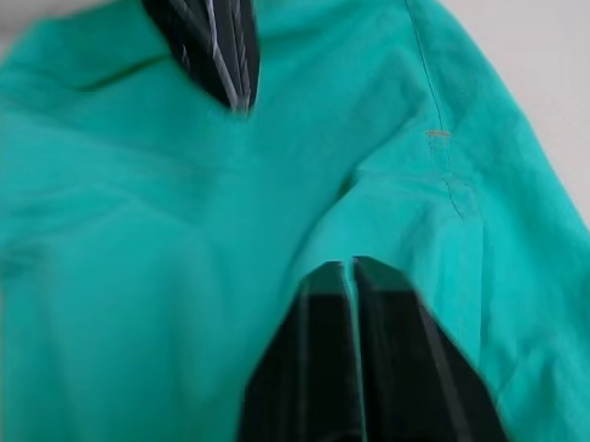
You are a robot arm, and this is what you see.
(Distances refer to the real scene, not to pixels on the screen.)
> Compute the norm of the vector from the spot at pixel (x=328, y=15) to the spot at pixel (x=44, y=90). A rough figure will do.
My estimate is 0.15 m.
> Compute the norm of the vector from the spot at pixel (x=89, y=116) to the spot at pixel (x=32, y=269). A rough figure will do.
My estimate is 0.08 m.
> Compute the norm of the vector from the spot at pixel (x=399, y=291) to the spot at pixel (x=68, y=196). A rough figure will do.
My estimate is 0.16 m.
